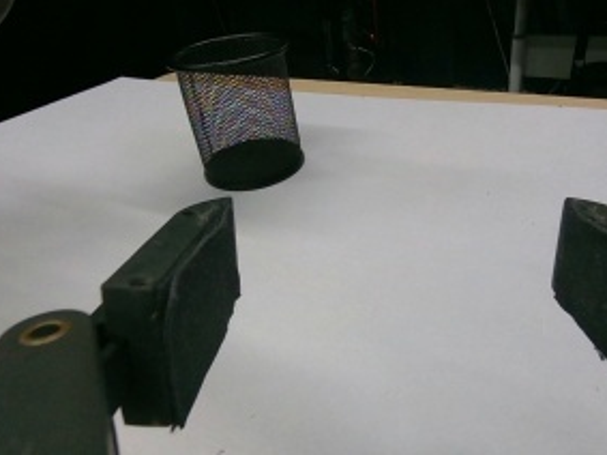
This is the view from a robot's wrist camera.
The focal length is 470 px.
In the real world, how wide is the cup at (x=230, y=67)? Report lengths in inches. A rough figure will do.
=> around 3 inches
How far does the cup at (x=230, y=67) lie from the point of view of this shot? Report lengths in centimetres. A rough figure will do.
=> around 31 centimetres
